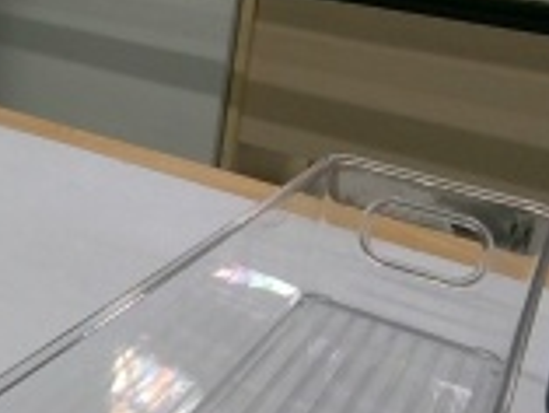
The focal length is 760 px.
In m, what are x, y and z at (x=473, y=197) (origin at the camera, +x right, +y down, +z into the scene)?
(0.082, -0.003, 0.340)

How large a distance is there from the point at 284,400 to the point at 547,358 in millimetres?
139

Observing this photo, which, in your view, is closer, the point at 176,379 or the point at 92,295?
the point at 176,379

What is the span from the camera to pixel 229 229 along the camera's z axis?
0.843 ft

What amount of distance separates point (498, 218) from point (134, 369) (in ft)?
0.617

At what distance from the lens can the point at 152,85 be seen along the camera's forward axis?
1.677 m

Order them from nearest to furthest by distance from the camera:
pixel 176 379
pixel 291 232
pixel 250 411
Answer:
1. pixel 176 379
2. pixel 250 411
3. pixel 291 232

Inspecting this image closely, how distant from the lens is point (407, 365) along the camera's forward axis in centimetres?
33.8

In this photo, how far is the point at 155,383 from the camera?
0.237 metres

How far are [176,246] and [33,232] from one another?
7.9 cm

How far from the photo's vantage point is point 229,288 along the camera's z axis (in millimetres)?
276

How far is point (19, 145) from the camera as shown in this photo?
0.527 meters

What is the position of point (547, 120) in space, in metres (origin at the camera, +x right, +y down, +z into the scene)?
(0.465, -0.148, 1.434)

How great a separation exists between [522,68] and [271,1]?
19.04 inches

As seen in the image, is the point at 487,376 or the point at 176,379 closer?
the point at 176,379

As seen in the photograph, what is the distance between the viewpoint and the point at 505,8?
108.9 cm

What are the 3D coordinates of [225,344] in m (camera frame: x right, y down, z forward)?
(-0.020, 0.054, 0.294)

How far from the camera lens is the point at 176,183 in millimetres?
503

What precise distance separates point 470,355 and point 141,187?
231 mm

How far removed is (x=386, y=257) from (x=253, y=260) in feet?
0.313

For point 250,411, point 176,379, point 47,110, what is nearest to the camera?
point 176,379

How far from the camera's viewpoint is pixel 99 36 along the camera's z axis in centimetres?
168.8
